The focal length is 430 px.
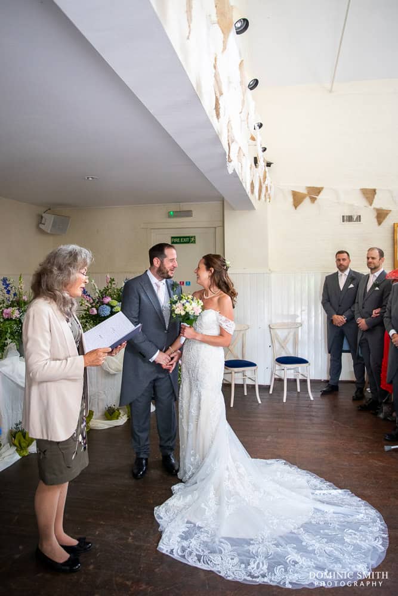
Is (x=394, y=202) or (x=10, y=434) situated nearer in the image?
(x=10, y=434)

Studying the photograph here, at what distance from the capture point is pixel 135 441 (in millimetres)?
3525

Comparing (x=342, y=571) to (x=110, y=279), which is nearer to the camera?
(x=342, y=571)

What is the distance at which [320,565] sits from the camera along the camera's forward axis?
7.50 feet

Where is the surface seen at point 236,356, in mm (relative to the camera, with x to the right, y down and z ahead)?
(585, 905, 6641)

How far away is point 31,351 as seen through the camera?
205 centimetres

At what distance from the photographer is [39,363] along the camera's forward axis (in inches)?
80.0

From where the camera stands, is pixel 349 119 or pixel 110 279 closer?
pixel 110 279

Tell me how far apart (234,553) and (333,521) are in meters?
0.72

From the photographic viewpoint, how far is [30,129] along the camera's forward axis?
3.66 metres

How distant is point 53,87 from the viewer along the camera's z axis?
9.43ft

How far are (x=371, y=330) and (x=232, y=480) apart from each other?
10.3 feet

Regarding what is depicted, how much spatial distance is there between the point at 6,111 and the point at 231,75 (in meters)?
1.73

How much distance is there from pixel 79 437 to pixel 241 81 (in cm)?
251

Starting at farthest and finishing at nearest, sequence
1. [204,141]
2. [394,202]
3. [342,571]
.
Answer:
[394,202] > [204,141] > [342,571]

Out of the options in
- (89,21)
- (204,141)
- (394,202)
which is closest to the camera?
(89,21)

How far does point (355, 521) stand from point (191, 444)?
3.94ft

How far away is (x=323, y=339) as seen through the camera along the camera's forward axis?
6660mm

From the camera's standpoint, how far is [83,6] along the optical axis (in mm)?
1538

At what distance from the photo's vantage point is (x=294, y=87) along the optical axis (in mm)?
6629

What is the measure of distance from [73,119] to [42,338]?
2.16 metres

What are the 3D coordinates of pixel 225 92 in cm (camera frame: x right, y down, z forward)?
(19, -146, 302)

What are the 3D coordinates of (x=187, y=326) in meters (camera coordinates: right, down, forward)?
(-0.09, 0.21, 3.20)
